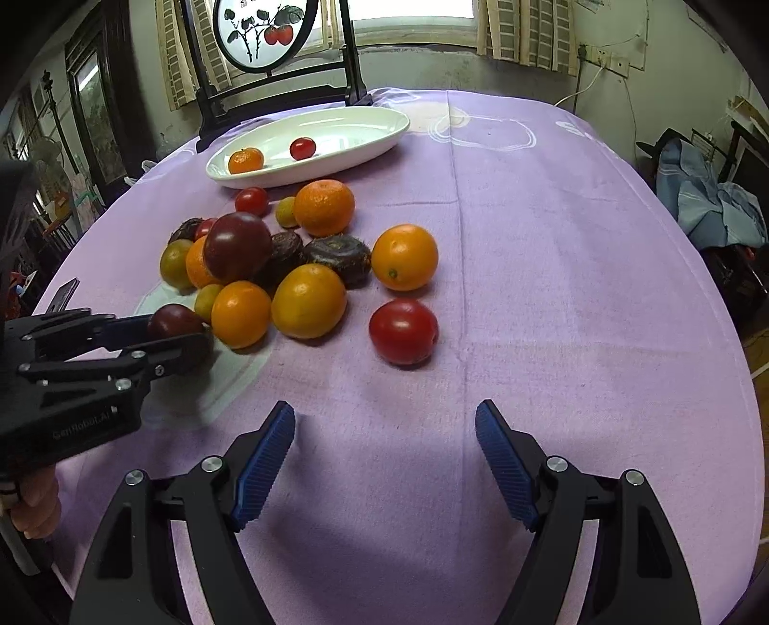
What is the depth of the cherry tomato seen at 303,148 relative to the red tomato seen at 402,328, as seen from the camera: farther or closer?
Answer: farther
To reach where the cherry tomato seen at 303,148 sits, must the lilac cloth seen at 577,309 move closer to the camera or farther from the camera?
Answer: farther
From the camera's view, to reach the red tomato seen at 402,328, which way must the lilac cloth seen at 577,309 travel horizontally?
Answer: left
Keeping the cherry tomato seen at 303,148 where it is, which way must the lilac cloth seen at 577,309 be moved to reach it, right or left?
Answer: left
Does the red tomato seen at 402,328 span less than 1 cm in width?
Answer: no
